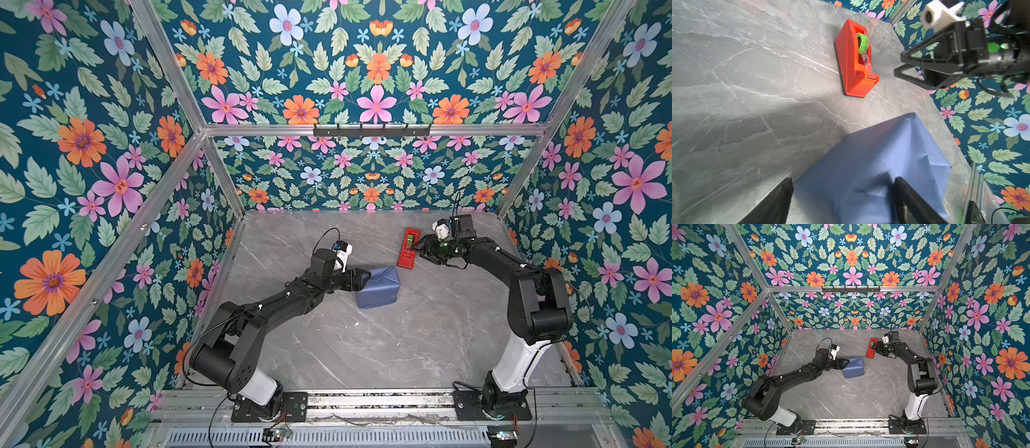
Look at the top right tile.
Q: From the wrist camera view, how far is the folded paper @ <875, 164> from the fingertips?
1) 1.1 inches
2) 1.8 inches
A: 1
